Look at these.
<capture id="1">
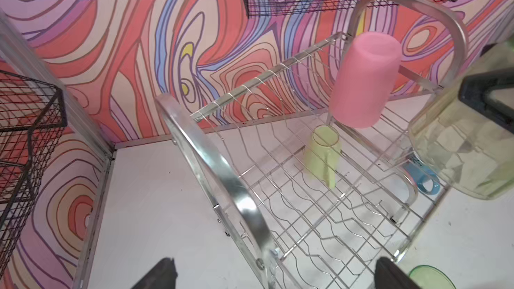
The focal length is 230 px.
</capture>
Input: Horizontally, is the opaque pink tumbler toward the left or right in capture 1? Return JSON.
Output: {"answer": "right"}
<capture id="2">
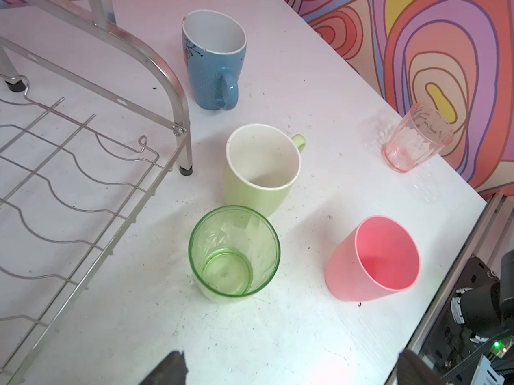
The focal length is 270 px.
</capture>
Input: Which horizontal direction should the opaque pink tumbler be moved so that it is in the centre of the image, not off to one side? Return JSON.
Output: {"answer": "left"}
